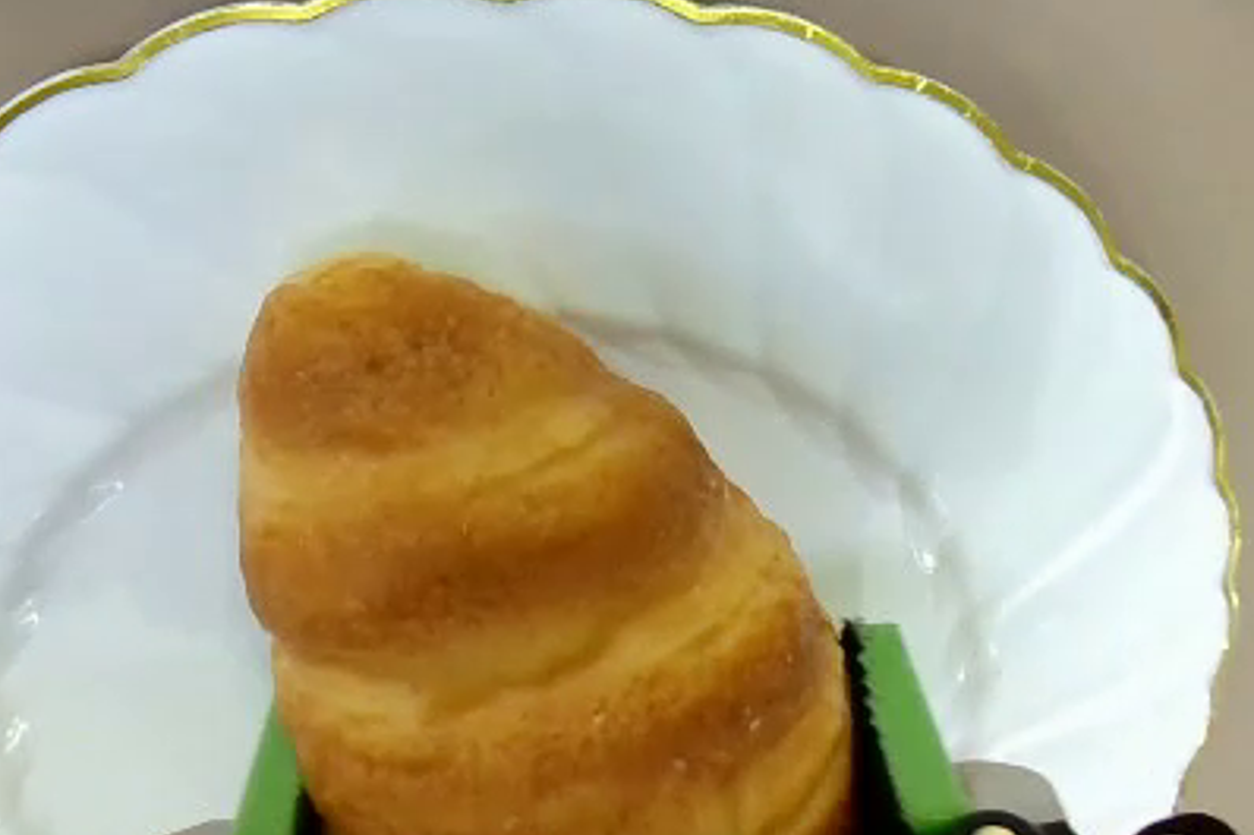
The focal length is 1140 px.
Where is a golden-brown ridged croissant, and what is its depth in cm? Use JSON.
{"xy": [565, 704], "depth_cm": 10.5}
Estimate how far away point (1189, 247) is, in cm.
13.9
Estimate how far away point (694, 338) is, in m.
0.127
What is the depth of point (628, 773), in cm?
10.4
